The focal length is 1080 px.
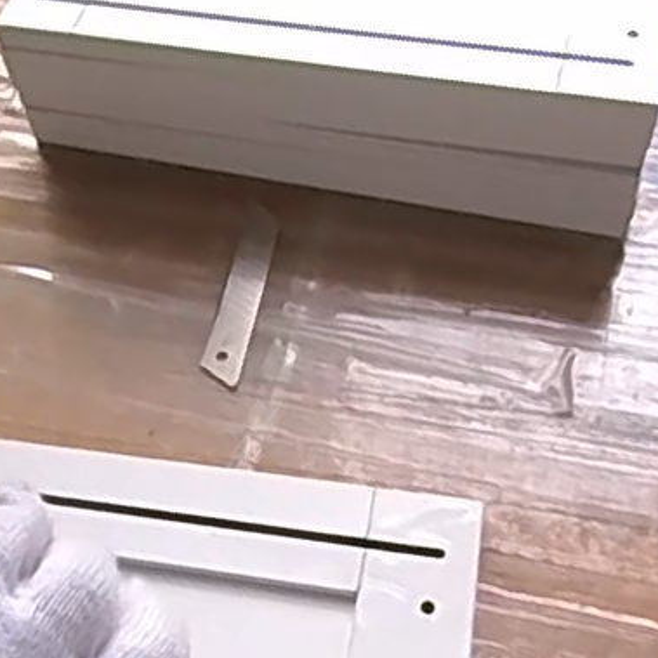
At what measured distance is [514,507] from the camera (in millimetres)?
405

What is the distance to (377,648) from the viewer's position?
0.361 meters

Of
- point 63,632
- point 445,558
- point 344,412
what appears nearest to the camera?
point 63,632

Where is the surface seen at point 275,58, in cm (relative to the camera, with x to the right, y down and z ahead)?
(-2.4, -11.8, 46.9)

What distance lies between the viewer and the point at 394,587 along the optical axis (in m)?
0.373

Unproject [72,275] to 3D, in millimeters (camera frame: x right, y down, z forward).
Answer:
(-118, -25, 492)

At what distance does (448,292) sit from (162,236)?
0.449ft

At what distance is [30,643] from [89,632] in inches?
0.59

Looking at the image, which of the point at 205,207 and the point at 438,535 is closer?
the point at 438,535

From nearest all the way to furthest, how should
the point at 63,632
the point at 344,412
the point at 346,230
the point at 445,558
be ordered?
the point at 63,632 < the point at 445,558 < the point at 344,412 < the point at 346,230

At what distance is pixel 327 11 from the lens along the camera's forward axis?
483 mm

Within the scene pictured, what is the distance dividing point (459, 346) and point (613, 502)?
3.52 inches

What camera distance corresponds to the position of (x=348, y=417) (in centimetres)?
43.4

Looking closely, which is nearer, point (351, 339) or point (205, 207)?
point (351, 339)

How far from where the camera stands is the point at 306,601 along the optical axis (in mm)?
372

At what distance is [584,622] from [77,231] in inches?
11.36

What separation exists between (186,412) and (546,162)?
18.4 centimetres

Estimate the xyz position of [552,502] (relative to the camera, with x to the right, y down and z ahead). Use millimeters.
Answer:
(83, 65, 407)

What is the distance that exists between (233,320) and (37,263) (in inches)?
4.11

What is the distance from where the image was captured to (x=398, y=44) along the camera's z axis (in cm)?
46.7

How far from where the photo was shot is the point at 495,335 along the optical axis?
0.454m

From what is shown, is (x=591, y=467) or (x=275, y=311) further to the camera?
(x=275, y=311)

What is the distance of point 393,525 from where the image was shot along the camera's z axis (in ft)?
1.269
